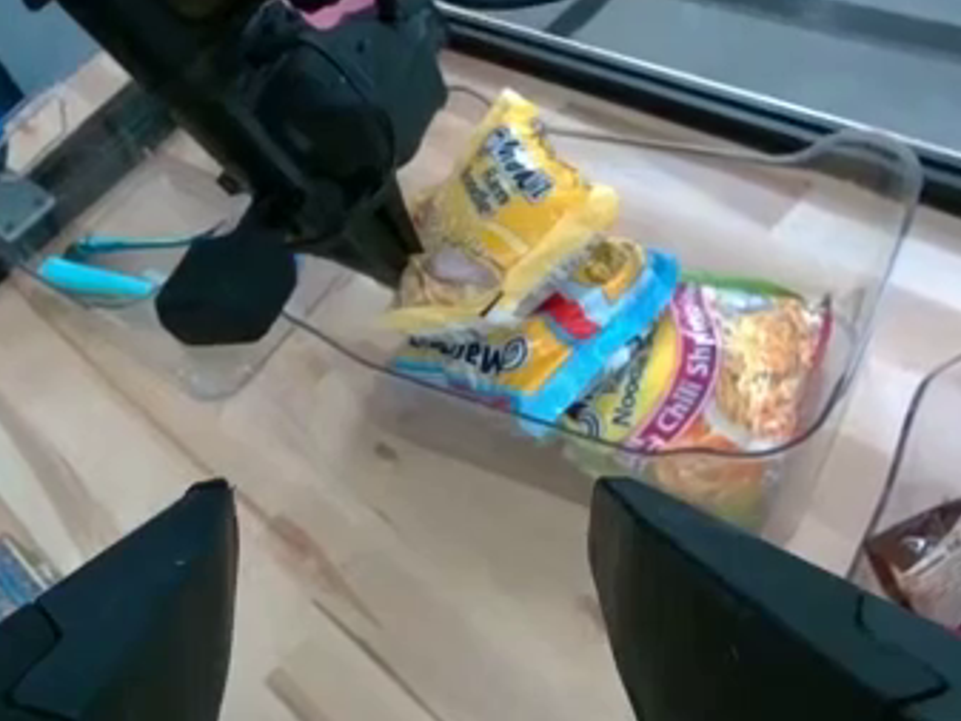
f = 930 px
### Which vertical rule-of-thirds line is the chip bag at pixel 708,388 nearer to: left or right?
right

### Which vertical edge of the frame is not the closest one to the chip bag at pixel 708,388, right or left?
left

